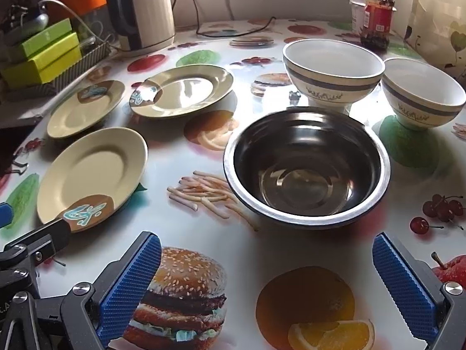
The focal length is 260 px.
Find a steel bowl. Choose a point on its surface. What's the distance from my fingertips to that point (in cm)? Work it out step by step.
Where the fingertips would meet: at (267, 229), depth ≈ 12.9 cm
Steel bowl: at (301, 166), depth ≈ 23.1 cm
Ahead = object depth − fingertip depth = 23.1 − 12.9 = 10.2 cm
Right of the fingertips ≈ 3.2 cm
Down from the fingertips ≈ -2.9 cm
Total distance = √(ahead² + right² + down²) = √(10.2² + 3.2² + (-2.9)²) = 11.1 cm
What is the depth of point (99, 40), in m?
0.56
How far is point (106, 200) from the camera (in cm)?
20.6
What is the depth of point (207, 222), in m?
0.20
